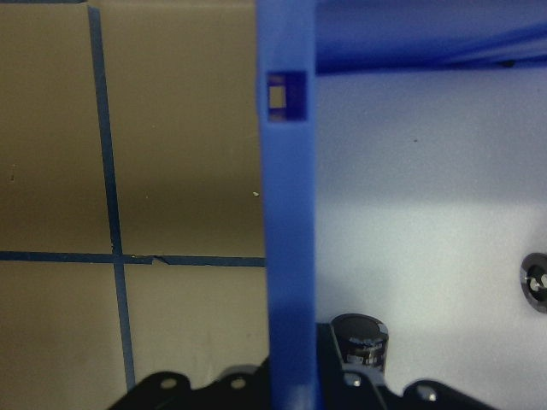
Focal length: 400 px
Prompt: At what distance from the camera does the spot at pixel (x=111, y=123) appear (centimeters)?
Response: 36.4 centimeters.

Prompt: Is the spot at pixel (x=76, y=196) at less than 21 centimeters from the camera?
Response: No.

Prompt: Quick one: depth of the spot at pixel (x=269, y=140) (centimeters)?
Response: 8.8 centimeters.

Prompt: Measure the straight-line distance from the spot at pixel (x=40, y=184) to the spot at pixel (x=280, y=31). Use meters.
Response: 0.376 meters.

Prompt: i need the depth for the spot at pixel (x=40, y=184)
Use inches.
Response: 15.0 inches.

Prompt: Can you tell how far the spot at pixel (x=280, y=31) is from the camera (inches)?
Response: 3.3 inches.

